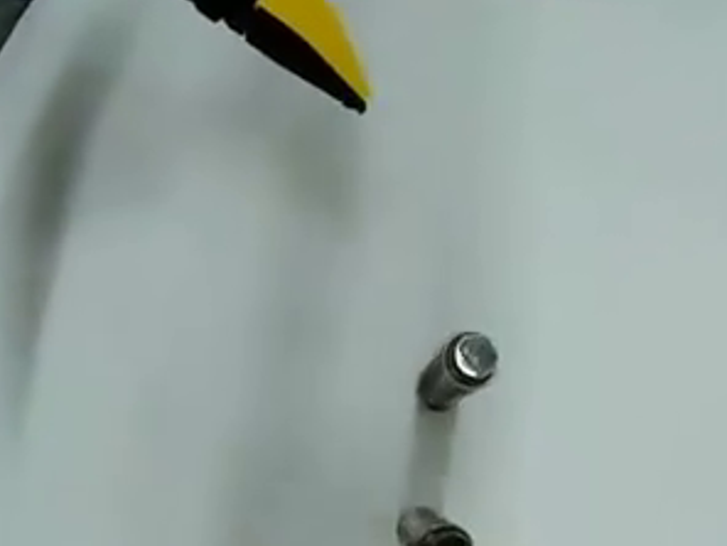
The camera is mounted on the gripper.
How much distance separates the camera from the table located at (644, 136)? Give it in meters.
=> 0.232 m
How far is the spot at (455, 404) from me, looking through this camera? Give it in meters.
=> 0.181 m
how far away is the spot at (281, 28) from the camera in this shot
Give it in meters.
=> 0.138 m
